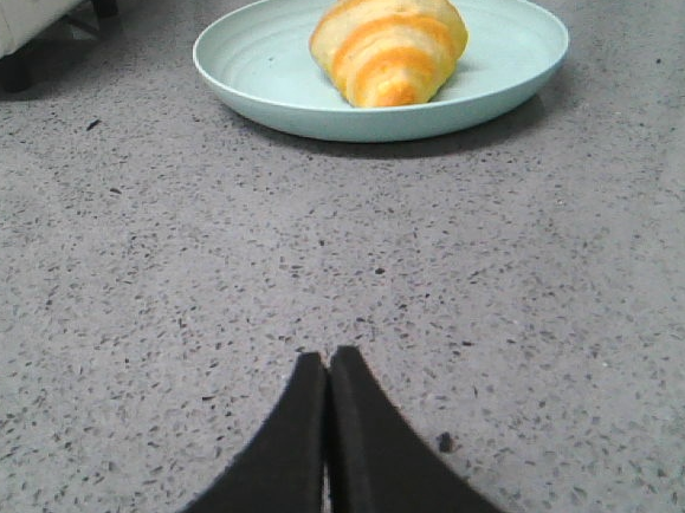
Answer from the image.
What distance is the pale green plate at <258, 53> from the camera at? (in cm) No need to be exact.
Its depth is about 36 centimeters.
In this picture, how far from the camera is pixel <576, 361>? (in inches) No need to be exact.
The depth is 7 inches.
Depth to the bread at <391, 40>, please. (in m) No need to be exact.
Roughly 0.28 meters from the viewpoint.
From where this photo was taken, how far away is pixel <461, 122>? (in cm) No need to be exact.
Roughly 26 centimeters from the viewpoint.
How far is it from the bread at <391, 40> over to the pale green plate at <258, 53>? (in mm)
About 114 millimeters.
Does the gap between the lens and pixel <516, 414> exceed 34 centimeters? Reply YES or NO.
NO
